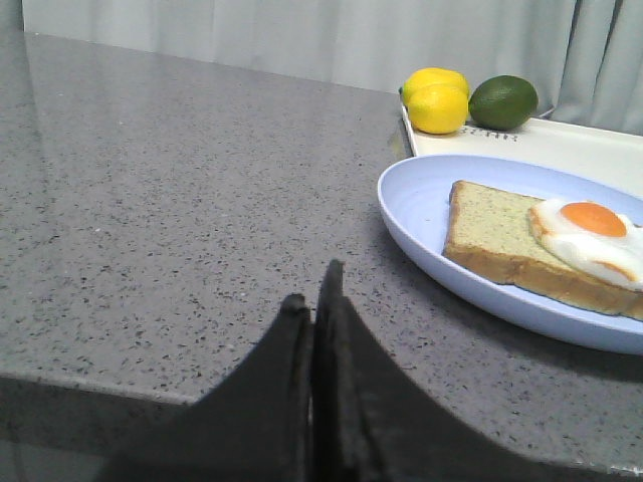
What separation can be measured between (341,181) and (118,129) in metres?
0.206

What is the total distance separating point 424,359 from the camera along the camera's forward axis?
8.84 inches

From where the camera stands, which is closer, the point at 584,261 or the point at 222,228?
the point at 584,261

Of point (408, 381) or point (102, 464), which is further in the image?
point (102, 464)

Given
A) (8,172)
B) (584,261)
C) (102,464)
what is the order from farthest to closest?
(8,172) > (584,261) > (102,464)

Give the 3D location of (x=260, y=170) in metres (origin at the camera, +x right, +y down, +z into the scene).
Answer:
(-0.050, -0.040, 0.402)

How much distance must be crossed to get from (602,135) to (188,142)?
1.775 feet

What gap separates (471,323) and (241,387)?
0.203 meters

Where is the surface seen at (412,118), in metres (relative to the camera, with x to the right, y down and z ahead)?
(0.102, -0.113, 0.557)

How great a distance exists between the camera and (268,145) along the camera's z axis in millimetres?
460

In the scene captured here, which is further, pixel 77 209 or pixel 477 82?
pixel 477 82

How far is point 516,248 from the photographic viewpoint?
284 millimetres

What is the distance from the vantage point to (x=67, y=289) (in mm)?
234

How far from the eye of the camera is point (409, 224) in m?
0.335

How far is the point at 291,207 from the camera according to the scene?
0.349m

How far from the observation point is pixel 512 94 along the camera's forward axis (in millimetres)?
591

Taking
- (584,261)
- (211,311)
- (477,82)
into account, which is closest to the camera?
(211,311)

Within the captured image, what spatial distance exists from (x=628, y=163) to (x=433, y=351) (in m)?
0.478

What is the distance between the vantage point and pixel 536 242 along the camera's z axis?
293mm

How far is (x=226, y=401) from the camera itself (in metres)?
0.070

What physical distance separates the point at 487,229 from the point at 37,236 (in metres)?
0.258

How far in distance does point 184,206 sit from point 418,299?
163 millimetres

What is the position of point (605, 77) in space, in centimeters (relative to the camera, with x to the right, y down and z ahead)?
(41.4, -20.6, 72.7)
